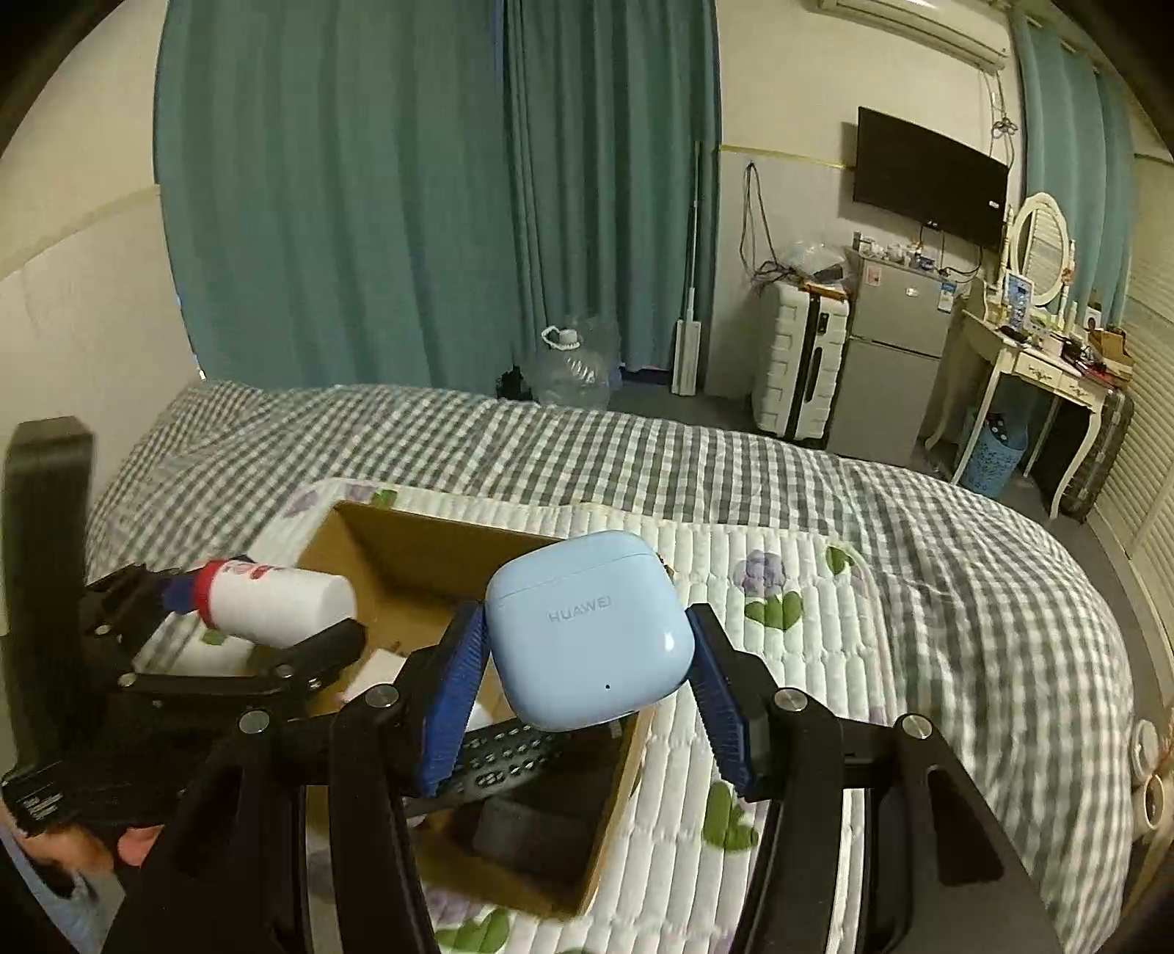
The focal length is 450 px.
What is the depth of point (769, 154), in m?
1.34
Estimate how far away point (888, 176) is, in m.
1.15
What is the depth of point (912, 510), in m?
0.36
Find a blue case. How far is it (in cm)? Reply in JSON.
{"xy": [588, 627], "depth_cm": 9.7}
